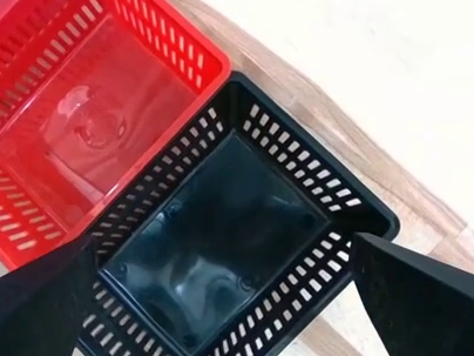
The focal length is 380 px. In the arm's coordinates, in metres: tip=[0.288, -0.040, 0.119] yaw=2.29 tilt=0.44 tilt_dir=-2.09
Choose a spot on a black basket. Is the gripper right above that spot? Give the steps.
Black basket: pixel (228, 234)
Spot straight below the gripper: (244, 232)
Offset right in the picture ≈ -0.010 m
Offset up in the picture ≈ -0.002 m
Picture right, in the arm's axes = (cos(yaw), sin(yaw)) = (cos(2.29), sin(2.29)) = (-0.659, 0.752)
Picture up, in the arm's axes = (-sin(yaw), cos(yaw)) = (-0.752, -0.659)
Move = offset right × picture right + offset up × picture up = -0.010 × (-0.659, 0.752) + (-0.002) × (-0.752, -0.659) = (0.008, -0.006) m
Goal = tip + move = (0.288, -0.040) + (0.008, -0.006) = (0.296, -0.046) m
Length of the move = √(0.008² + (-0.006)²) = 0.010 m
Lined up (within 0.02 m)? 0.010 < 0.02, so yes
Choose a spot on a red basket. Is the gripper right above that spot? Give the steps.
Red basket: pixel (75, 122)
Spot straight below the gripper: (244, 232)
Offset right in the picture ≈ -0.108 m
Offset up in the picture ≈ 0.069 m
Picture right, in the arm's axes = (cos(yaw), sin(yaw)) = (cos(2.29), sin(2.29)) = (-0.659, 0.752)
Picture up, in the arm's axes = (-sin(yaw), cos(yaw)) = (-0.752, -0.659)
Move = offset right × picture right + offset up × picture up = -0.108 × (-0.659, 0.752) + 0.069 × (-0.752, -0.659) = (0.019, -0.127) m
Goal = tip + move = (0.288, -0.040) + (0.019, -0.127) = (0.307, -0.167) m
Length of the move = √(0.019² + (-0.127)²) = 0.128 m
Lined up (within 0.02 m)? 0.128 ≥ 0.02, so no
